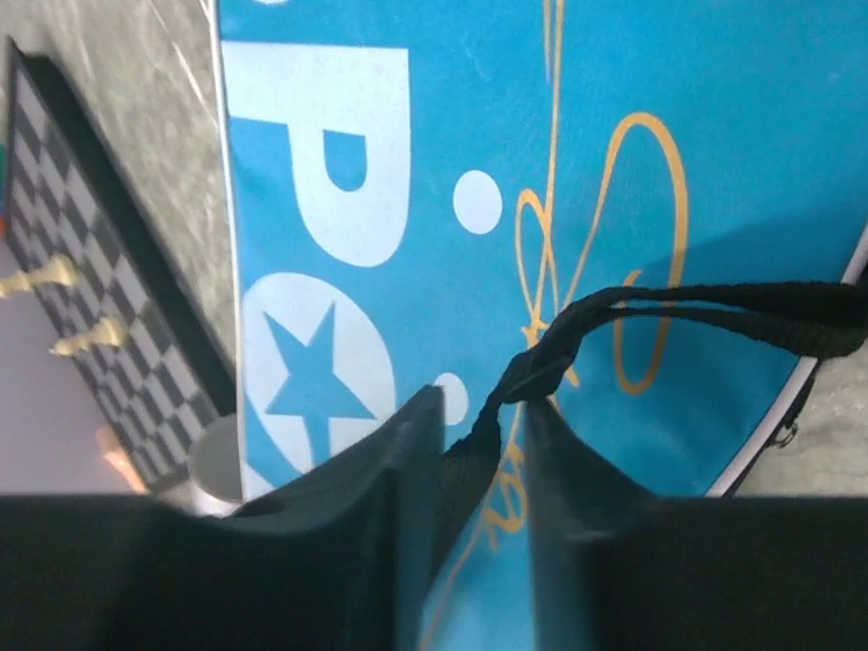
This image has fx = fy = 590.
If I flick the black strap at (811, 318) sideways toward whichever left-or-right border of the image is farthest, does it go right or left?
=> left
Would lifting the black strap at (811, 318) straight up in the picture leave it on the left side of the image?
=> no
